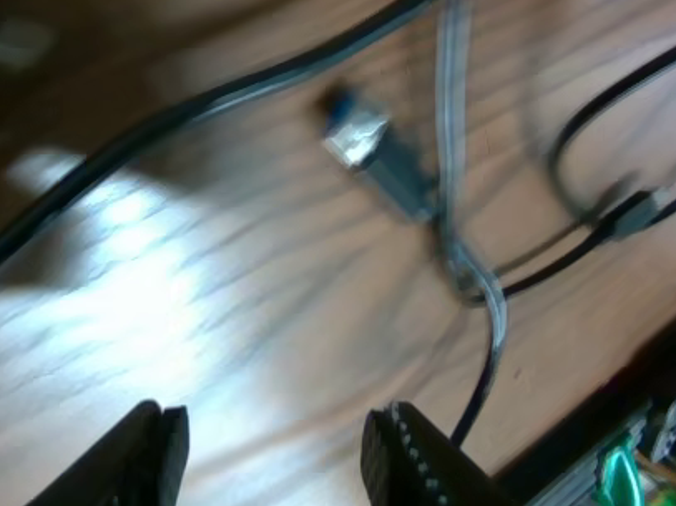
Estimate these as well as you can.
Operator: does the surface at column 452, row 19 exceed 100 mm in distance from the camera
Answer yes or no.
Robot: yes
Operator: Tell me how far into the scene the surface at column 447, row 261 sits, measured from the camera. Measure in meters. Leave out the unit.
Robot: 0.178
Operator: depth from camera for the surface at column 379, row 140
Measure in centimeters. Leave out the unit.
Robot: 12.8
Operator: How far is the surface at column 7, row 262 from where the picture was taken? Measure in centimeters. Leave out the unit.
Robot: 9.4
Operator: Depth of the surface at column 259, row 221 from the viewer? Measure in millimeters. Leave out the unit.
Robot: 125
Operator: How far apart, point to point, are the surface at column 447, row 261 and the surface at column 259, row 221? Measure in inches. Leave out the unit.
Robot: 3.0
